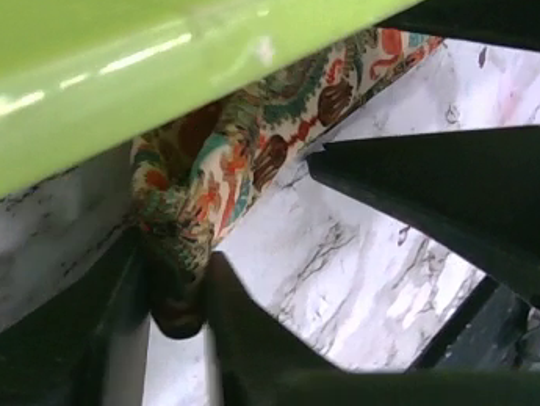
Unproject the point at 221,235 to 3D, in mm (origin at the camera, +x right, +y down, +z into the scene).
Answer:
(-12, 8, 148)

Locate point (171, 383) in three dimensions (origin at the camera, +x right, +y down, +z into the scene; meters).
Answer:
(-0.030, 0.054, 0.183)

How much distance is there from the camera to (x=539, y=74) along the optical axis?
1.156ft

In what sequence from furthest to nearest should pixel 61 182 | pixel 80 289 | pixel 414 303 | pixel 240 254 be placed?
pixel 414 303
pixel 240 254
pixel 61 182
pixel 80 289

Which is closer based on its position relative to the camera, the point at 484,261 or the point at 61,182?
the point at 61,182

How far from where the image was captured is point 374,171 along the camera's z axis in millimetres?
189

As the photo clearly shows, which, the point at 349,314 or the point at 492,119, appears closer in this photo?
the point at 349,314

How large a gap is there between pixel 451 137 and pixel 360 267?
7.5 centimetres

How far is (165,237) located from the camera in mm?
138

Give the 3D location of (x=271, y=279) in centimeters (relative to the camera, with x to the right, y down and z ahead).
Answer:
(0.0, 2.6, 20.9)

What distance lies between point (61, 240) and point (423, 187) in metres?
0.102

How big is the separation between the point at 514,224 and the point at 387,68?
6.8cm

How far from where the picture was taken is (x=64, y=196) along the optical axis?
0.446 ft

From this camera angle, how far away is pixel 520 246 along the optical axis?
16.1 cm

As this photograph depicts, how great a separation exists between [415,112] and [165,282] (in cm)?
15.0

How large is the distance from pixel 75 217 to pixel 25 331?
5.3 cm

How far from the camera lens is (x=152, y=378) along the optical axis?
17.6 centimetres

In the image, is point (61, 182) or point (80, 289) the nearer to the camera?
point (80, 289)

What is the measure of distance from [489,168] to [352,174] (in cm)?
3.9

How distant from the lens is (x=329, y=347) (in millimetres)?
253

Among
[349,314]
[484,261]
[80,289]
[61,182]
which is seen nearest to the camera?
[80,289]

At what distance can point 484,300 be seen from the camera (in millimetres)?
404

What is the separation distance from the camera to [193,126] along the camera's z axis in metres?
0.157
